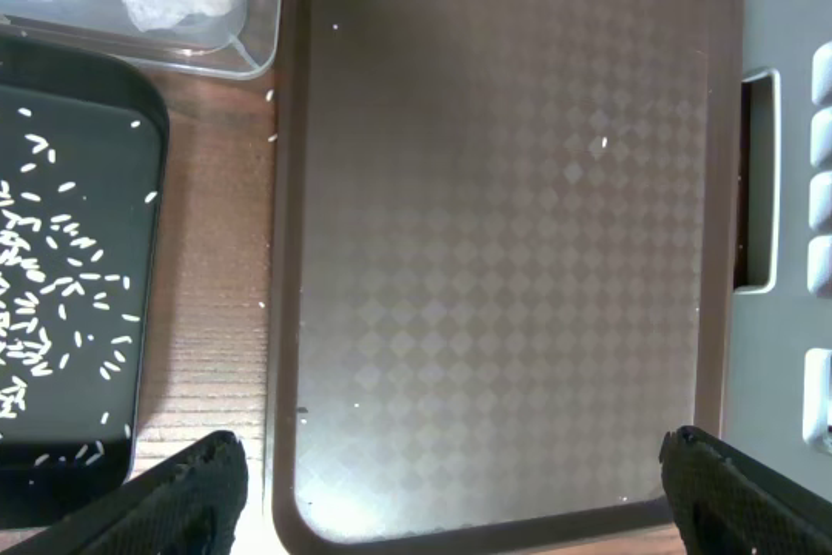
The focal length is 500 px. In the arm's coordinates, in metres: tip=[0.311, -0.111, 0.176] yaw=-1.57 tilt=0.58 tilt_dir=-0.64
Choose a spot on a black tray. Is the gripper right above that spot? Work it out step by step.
Black tray: at (96, 107)
Spot straight below the gripper: (323, 341)
Offset right in the picture ≈ -0.103 m
Offset up in the picture ≈ 0.110 m
Picture right, in the arm's axes = (cos(yaw), sin(yaw)) = (cos(-1.57), sin(-1.57)) = (0.001, -1.000)
Picture up, in the arm's axes = (-sin(yaw), cos(yaw)) = (1.000, 0.001)
Move = offset right · picture right + offset up · picture up = -0.103 · (0.001, -1.000) + 0.110 · (1.000, 0.001) = (0.110, 0.103) m
Target = tip + move = (0.311, -0.111) + (0.110, 0.103) = (0.421, -0.008) m
Length of the move = √(0.110² + 0.103²) = 0.151 m
Lined up (within 0.02 m)? 0.151 ≥ 0.02, so no
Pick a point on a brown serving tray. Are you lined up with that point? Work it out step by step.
Brown serving tray: at (503, 239)
Spot straight below the gripper: (323, 341)
Offset right in the picture ≈ 0.104 m
Offset up in the picture ≈ 0.057 m
Picture right, in the arm's axes = (cos(yaw), sin(yaw)) = (cos(-1.57), sin(-1.57)) = (0.001, -1.000)
Picture up, in the arm's axes = (-sin(yaw), cos(yaw)) = (1.000, 0.001)
Move = offset right · picture right + offset up · picture up = 0.104 · (0.001, -1.000) + 0.057 · (1.000, 0.001) = (0.057, -0.104) m
Target = tip + move = (0.311, -0.111) + (0.057, -0.104) = (0.368, -0.215) m
Length of the move = √(0.057² + (-0.104)²) = 0.119 m
Lined up (within 0.02 m)? 0.119 ≥ 0.02, so no
